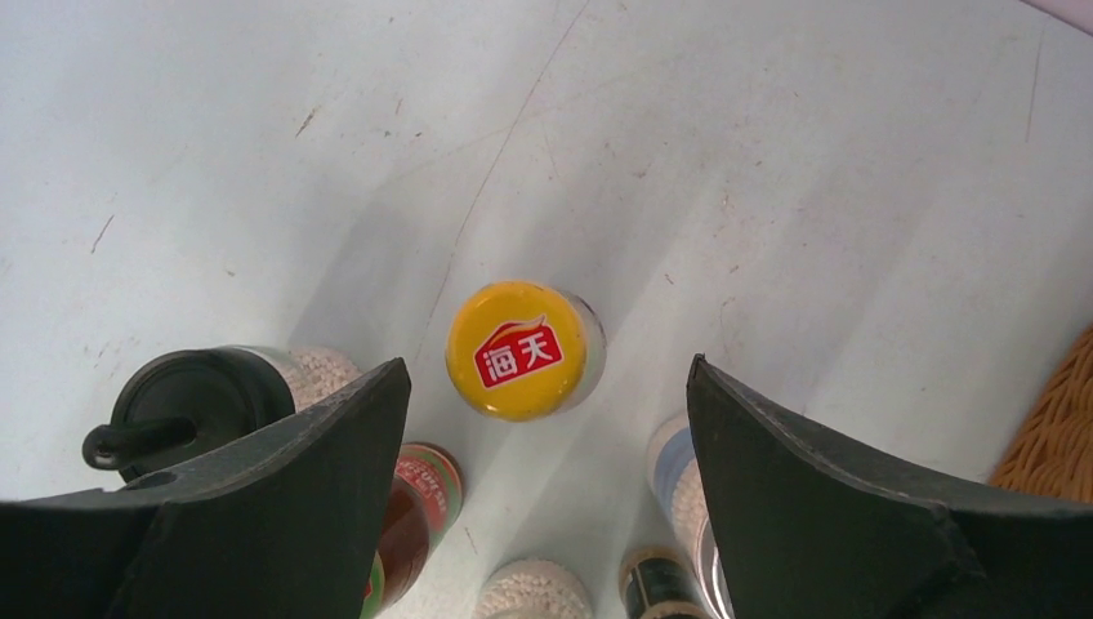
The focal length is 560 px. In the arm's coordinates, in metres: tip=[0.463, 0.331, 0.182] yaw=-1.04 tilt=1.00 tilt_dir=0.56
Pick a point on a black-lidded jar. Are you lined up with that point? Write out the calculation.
Black-lidded jar: pixel (657, 589)
Going straight down, the gripper lands at: (544, 372)
Error right in the picture ~ 0.046 m
Error up in the picture ~ -0.101 m
Picture right, in the arm's axes = (cos(yaw), sin(yaw)) = (cos(-1.04), sin(-1.04)) = (0.506, -0.862)
Picture up, in the arm's axes = (-sin(yaw), cos(yaw)) = (0.862, 0.506)
Move = error right * picture right + error up * picture up = 0.046 * (0.506, -0.862) + (-0.101) * (0.862, 0.506) = (-0.064, -0.091) m
New position = tip + move = (0.463, 0.331) + (-0.064, -0.091) = (0.399, 0.240) m
Length of the move = sqrt((-0.064)**2 + (-0.091)**2) = 0.111 m
Lined up (within 0.02 m)? 0.111 >= 0.02, so no
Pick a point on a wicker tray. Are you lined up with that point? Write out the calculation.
Wicker tray: pixel (1045, 467)
Going straight down, the gripper lands at: (544, 372)
Error right in the picture ~ 0.241 m
Error up in the picture ~ -0.048 m
Picture right, in the arm's axes = (cos(yaw), sin(yaw)) = (cos(-1.04), sin(-1.04)) = (0.506, -0.862)
Picture up, in the arm's axes = (-sin(yaw), cos(yaw)) = (0.862, 0.506)
Move = error right * picture right + error up * picture up = 0.241 * (0.506, -0.862) + (-0.048) * (0.862, 0.506) = (0.081, -0.232) m
New position = tip + move = (0.463, 0.331) + (0.081, -0.232) = (0.544, 0.099) m
Length of the move = sqrt(0.081**2 + (-0.232)**2) = 0.246 m
Lined up (within 0.02 m)? 0.246 >= 0.02, so no
